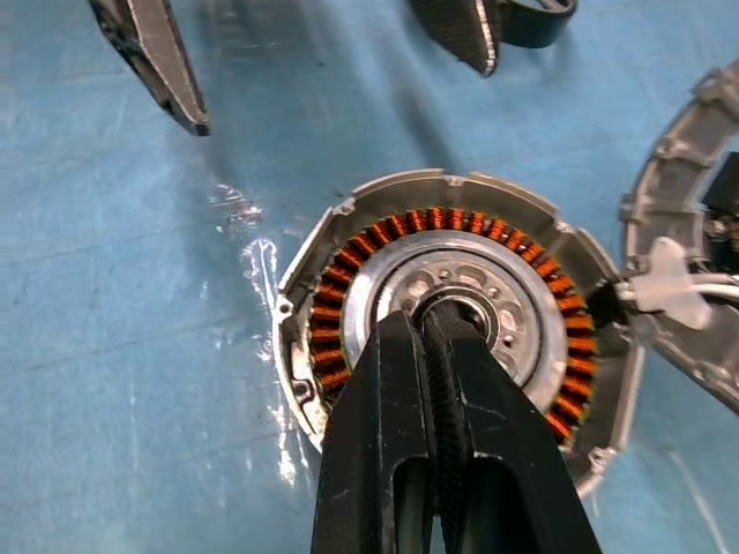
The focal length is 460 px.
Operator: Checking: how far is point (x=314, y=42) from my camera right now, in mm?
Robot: ~209 millimeters
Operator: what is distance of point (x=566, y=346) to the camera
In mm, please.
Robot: ~113 millimeters
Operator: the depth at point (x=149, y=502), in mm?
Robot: ~127 millimeters
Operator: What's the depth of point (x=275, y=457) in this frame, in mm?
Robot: ~136 millimeters
